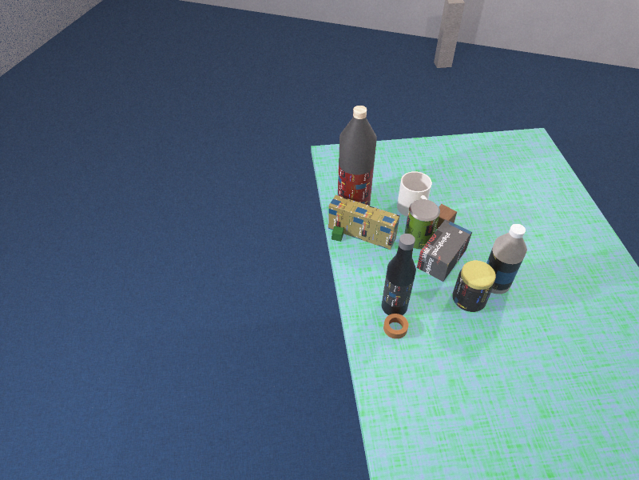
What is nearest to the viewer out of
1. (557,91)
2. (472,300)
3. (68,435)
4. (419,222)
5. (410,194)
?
(472,300)

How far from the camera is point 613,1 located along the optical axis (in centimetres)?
310.4

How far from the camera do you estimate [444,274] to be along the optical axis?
1.211 metres

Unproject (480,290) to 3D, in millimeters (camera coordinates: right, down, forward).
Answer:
(346, 107, 1112)

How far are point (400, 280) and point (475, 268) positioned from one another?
0.188 meters

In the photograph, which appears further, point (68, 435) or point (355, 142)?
point (68, 435)

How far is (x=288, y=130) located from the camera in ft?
9.511

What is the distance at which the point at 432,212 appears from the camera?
4.037ft

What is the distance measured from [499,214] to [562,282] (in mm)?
246

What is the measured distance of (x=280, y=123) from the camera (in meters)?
2.944

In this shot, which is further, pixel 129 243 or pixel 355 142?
pixel 129 243

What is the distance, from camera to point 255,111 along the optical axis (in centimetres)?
302.1

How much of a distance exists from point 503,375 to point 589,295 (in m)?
0.321

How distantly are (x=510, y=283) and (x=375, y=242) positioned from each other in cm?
33.4

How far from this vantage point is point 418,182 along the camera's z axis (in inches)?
54.12

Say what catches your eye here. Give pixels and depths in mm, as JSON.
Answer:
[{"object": "jar", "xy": [474, 286], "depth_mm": 1105}]

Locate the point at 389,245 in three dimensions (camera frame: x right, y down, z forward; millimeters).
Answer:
(174, 13, 1285)

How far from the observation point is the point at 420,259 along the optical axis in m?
1.230
